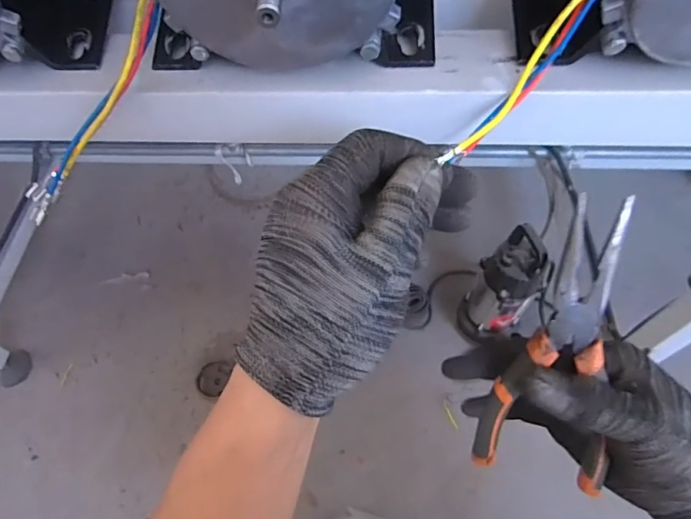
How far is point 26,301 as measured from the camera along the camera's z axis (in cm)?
91.2

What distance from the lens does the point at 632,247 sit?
1.248 metres

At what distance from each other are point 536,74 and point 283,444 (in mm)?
237

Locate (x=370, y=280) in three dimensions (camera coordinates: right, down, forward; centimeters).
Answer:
(1.0, 0.9, 19.0)

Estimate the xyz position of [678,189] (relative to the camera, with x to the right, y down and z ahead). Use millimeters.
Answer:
(803, -166, 1221)

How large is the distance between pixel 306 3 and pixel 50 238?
984 millimetres

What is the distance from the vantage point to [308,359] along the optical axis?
0.190m

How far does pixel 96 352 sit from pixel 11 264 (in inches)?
9.91

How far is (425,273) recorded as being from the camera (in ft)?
3.375

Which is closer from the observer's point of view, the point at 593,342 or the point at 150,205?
the point at 593,342

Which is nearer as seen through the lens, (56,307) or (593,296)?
(593,296)

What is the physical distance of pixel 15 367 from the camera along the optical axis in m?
0.890

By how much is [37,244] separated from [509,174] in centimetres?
106.4

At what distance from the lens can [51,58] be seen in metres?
0.279

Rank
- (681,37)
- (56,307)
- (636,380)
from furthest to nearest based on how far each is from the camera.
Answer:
(56,307) → (636,380) → (681,37)

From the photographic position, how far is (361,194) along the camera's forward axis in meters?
0.220

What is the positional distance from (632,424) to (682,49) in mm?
197

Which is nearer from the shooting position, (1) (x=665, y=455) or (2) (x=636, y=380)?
(1) (x=665, y=455)

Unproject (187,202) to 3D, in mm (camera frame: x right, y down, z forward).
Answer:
(-414, -146, 1167)

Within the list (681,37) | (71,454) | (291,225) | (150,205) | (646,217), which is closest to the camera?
(291,225)

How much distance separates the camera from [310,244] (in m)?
0.195

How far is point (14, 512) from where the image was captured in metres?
0.741

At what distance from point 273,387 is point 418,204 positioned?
10.0 centimetres
